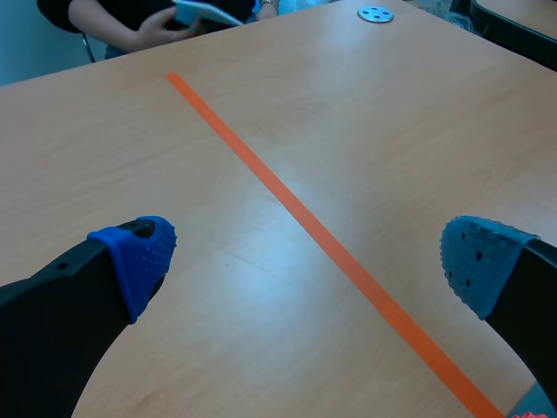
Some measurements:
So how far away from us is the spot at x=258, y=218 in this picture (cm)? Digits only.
37

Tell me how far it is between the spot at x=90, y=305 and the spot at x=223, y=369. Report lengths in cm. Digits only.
22

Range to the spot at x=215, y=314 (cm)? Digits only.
30

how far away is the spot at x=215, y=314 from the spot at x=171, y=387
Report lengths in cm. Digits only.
7

